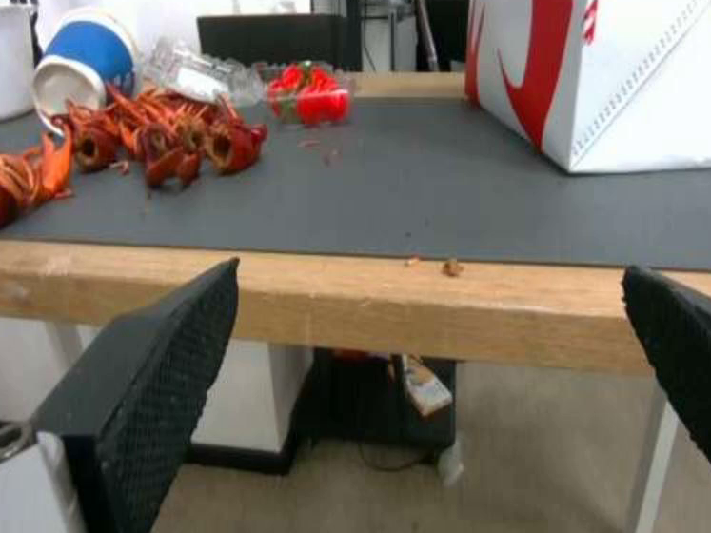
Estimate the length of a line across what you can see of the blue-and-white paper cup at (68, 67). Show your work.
True span ≈ 11.6 cm
Edge pixels: (32, 85), (132, 38)
Apparent span = sqrt((132 - 32)^2 + (85 - 38)^2) = 110 px
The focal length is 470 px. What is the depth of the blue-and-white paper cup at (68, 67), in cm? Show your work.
Distance from the camera = focal length * true span / apparent span = 470 * 11.6 / 110 = 49.6 cm
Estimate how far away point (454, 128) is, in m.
0.45
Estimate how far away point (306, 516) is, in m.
1.11
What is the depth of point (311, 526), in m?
1.09
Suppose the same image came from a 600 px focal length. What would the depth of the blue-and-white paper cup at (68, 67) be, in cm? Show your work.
Distance from the camera = focal length * true span / apparent span = 600 * 11.6 / 110 = 63.3 cm
